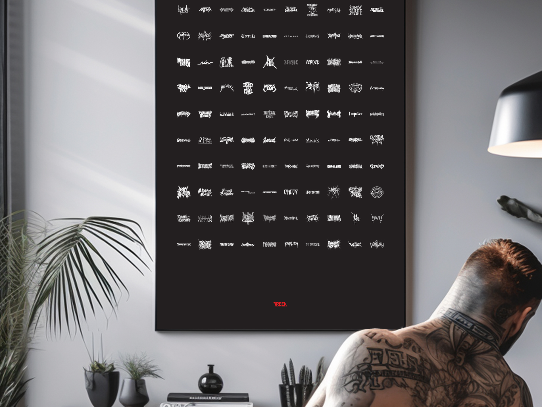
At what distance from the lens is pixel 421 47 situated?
3.50 meters

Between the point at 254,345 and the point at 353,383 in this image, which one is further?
the point at 254,345

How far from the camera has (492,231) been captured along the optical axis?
3.43 meters

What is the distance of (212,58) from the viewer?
3.51 m

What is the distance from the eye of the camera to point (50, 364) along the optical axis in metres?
3.46

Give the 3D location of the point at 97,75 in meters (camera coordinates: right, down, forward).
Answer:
(-0.93, -0.68, 3.56)

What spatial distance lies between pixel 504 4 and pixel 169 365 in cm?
263

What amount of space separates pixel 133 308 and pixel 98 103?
3.63 ft

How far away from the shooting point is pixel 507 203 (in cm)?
334

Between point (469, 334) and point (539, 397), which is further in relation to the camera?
point (539, 397)

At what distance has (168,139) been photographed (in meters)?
3.49

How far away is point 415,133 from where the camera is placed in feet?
11.4

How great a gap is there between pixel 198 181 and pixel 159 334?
84 centimetres

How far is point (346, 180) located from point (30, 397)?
201cm

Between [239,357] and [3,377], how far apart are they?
3.76ft

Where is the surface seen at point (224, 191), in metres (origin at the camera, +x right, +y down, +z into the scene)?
(-0.25, -0.06, 3.46)

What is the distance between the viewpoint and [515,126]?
6.21ft

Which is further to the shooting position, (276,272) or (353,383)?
(276,272)

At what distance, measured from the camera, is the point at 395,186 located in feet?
11.3

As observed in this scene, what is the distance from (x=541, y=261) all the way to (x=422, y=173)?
0.81 m

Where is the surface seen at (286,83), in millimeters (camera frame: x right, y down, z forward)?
(82, -637, 3485)
